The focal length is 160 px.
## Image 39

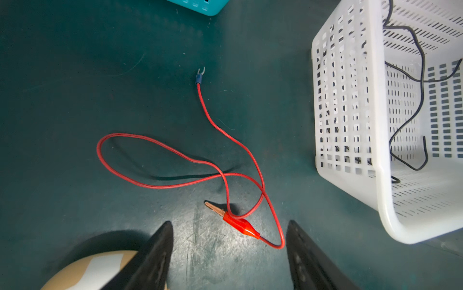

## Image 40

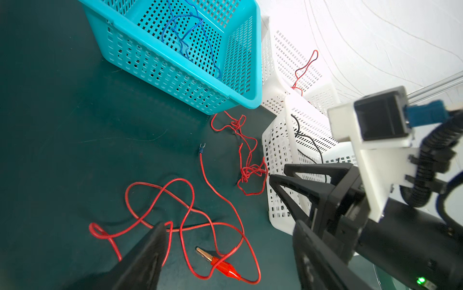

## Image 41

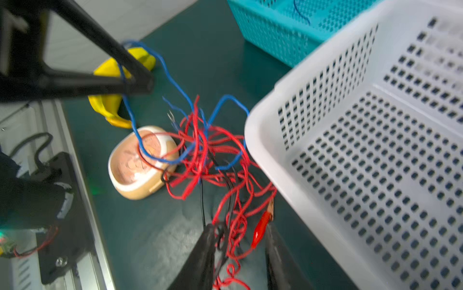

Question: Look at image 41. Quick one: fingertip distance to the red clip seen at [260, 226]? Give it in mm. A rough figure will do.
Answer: 130 millimetres

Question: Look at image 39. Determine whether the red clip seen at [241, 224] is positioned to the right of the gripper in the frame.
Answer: yep

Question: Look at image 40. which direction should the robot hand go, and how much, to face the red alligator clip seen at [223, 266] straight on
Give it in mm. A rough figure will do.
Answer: left: 5 millimetres, down: 155 millimetres

